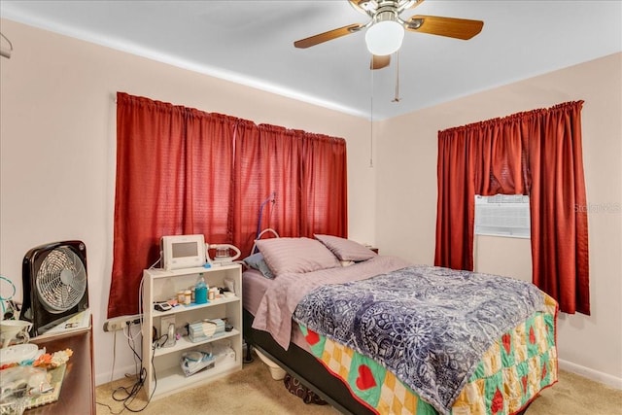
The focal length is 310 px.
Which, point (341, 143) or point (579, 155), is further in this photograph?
point (341, 143)

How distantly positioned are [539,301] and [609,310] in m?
0.82

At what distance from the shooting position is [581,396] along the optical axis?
7.27 feet

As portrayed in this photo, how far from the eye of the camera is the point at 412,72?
273cm

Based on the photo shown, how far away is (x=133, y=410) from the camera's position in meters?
1.99

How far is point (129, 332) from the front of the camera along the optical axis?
2385mm

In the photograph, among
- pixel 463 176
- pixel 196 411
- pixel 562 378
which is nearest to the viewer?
pixel 196 411

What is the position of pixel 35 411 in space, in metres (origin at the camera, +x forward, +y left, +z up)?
(0.80, 0.71, -0.53)

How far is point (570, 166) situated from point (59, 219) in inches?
150

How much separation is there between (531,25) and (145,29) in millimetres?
2544

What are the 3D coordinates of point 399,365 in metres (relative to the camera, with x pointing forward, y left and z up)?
(1.42, -0.40, -0.72)

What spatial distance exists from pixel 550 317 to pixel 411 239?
1.72 metres

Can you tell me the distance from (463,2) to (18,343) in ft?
8.56

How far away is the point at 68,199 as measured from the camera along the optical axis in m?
2.15

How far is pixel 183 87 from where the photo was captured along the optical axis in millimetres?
2627

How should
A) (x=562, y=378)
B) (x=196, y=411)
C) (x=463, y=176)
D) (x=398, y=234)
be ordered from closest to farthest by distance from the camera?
(x=196, y=411) < (x=562, y=378) < (x=463, y=176) < (x=398, y=234)

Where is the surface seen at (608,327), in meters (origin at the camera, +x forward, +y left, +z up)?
(2.39, -2.28, -0.92)

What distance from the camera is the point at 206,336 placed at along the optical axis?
236 centimetres

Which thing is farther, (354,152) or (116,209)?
(354,152)

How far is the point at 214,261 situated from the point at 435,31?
2193 millimetres

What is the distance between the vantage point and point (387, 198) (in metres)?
4.05

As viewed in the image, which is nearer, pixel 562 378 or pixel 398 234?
pixel 562 378

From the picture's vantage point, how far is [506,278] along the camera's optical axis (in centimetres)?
232
